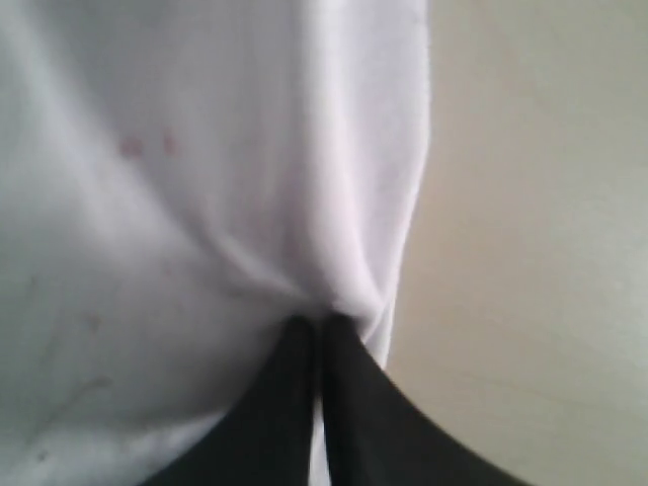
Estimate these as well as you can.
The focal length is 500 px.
What is the depth separation between the spot at pixel (194, 154) and the spot at pixel (427, 411), the farther of the two? Answer in a sentence.
=> The gap is 1.4 inches.
What's the as-the-crow-flies distance from the spot at pixel (241, 363) to the spot at pixel (432, 29)? Tell me briefly.
=> 3.3 inches
Length of the straight line joining the spot at pixel (315, 319) and the spot at pixel (603, 246)? Answer in a sentence.
=> The distance is about 3.0 inches.
What's the depth to the spot at pixel (432, 29)? Tell me briefly.
=> Roughly 4.0 inches.
From the camera's point of view, is the spot at pixel (570, 457) or the spot at pixel (241, 363) farther away? Tell me briefly.
=> The spot at pixel (570, 457).
Give the depth of the spot at pixel (315, 319) relative to the camera. Tell me briefly.
=> Around 4.5 inches.
Estimate the camera's range to the spot at pixel (603, 246). Answer in a sentence.
=> The camera is 5.1 inches from the spot at pixel (603, 246).
